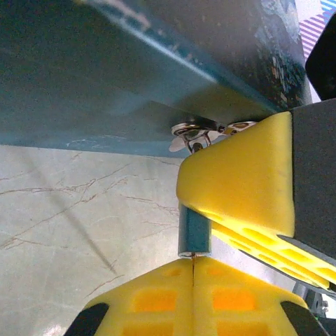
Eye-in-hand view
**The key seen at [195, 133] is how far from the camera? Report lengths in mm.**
approx. 104 millimetres

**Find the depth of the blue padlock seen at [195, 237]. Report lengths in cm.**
approx. 9.1 centimetres

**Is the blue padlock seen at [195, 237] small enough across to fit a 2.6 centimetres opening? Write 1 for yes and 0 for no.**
1

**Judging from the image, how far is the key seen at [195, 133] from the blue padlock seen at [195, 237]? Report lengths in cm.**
approx. 3.8 centimetres

